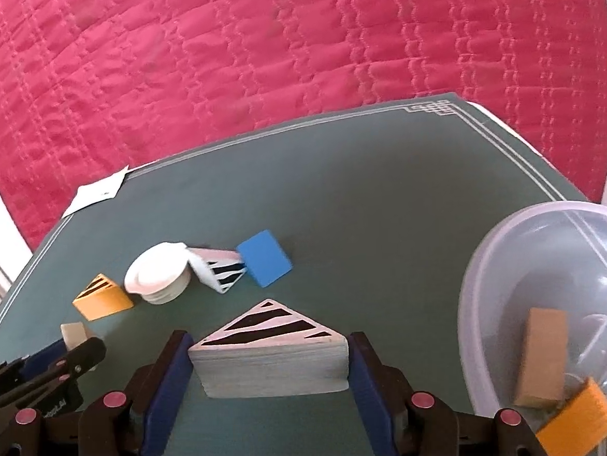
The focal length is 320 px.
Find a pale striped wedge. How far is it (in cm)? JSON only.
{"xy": [271, 358], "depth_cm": 10.7}
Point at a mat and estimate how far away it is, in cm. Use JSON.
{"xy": [370, 193], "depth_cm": 30.0}
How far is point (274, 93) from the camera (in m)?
0.508
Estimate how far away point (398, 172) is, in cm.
31.3
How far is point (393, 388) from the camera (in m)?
0.078
